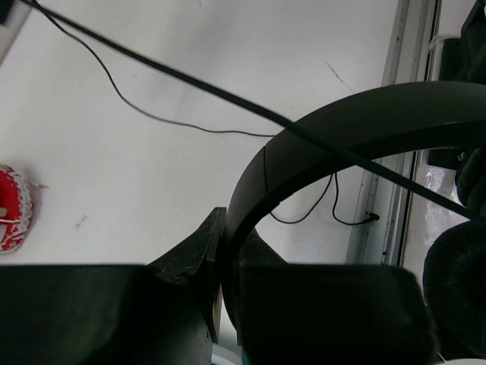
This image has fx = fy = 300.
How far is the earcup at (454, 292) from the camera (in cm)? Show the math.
Actual size ≈ 5.9 cm
Edges: (454, 226), (454, 338)
Size in the image = 338 - 226 = 112 px
Depth = focal length × actual size / size in the image = 300 × 5.9 / 112 = 15.8 cm
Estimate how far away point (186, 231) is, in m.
0.422
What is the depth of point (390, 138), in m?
0.068
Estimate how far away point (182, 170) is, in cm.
45.0
